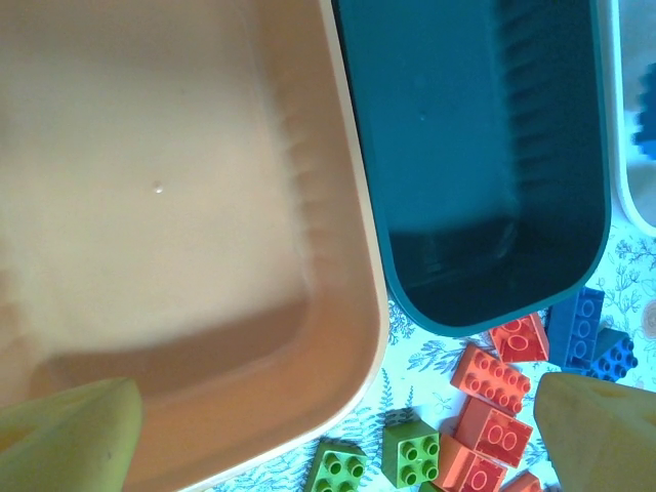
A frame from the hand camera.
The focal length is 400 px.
Input: does the surface at 637,317 sit closer to the lens than the orange dish at 154,205 does
Output: No
Input: does the surface at 550,18 sit closer to the lens than the surface at 630,98 does
Output: Yes
Input: does the surface at 166,452 sit closer to the lens than the surface at 172,68 does
Output: Yes
Input: does the surface at 182,220 sit closer to the lens than the surface at 517,133 does
Output: Yes
Input: Measure the straight-line distance from the orange dish at 154,205 to the surface at 630,98.
Output: About 36.9 cm apart.
Input: For the log: distance between the surface at 166,452 and the surface at 182,220?
Output: Estimated: 10.8 cm.
Input: need distance the surface at 172,68 to the surface at 517,133
Output: Approximately 22.6 cm.
